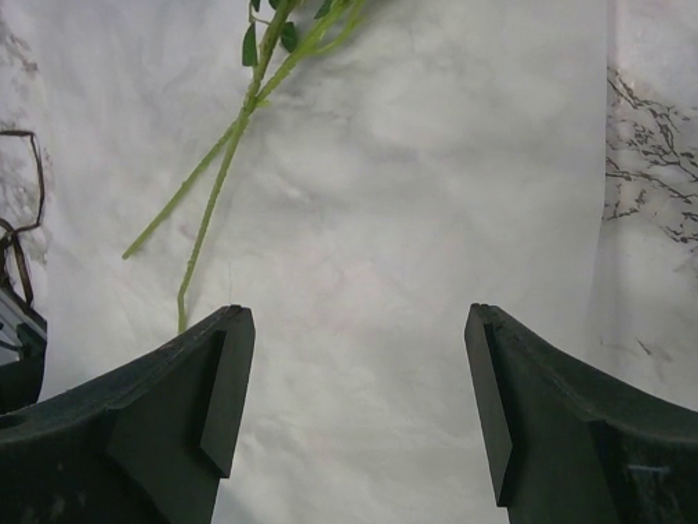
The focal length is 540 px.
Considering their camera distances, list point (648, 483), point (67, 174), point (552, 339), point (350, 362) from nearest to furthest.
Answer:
point (648, 483) < point (552, 339) < point (350, 362) < point (67, 174)

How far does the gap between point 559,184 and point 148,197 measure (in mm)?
348

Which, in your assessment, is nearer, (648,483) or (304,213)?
(648,483)

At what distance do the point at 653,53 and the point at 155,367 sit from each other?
200 mm

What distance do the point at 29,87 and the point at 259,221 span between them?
0.389 meters

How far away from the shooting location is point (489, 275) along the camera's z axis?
0.846 feet

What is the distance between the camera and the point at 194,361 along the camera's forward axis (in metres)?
0.107

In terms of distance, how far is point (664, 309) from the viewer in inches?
8.20

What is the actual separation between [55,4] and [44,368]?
16.95 inches

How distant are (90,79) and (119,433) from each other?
0.495 metres

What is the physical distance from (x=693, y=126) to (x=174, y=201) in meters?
0.359

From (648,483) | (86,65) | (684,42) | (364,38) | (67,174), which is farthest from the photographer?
(67,174)

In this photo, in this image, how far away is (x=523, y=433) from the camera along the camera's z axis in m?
0.098

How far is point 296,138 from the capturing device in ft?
1.076

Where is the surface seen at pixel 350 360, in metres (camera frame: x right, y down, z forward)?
(0.001, 0.060, 0.334)

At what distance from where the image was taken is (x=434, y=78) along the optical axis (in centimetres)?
25.7

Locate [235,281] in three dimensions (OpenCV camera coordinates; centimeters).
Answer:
(-8.2, 1.4, 39.8)

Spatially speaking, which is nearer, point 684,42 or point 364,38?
point 684,42

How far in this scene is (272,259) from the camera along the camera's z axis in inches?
14.37

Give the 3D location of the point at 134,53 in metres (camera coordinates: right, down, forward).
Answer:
(-0.170, -0.166, 0.432)

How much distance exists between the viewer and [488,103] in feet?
0.789

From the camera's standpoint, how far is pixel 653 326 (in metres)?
0.212

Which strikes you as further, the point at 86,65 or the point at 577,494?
the point at 86,65
